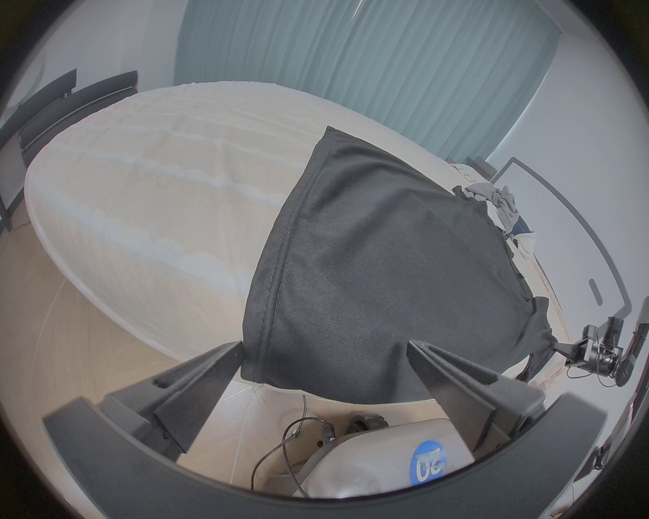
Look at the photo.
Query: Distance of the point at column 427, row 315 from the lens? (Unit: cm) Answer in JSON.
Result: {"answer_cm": 12.7}
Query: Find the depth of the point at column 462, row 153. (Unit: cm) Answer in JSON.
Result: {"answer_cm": 130.0}
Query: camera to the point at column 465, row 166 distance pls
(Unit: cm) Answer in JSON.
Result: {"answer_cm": 106.4}
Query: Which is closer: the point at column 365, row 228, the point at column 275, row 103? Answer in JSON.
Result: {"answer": "point at column 365, row 228"}
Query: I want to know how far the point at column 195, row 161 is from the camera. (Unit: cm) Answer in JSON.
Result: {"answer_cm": 13.4}
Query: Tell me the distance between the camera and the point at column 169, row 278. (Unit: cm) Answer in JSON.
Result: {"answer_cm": 8.2}
